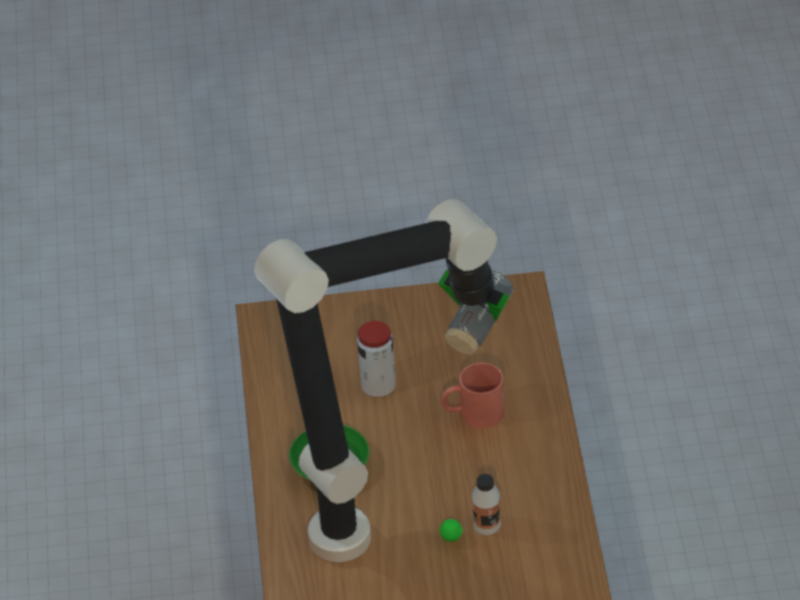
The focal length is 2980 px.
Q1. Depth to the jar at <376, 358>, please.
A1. Around 5.36m

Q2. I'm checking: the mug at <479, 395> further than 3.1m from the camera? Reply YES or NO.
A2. YES

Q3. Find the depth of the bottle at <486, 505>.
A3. Around 5.13m

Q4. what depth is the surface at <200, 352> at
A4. Around 6.54m

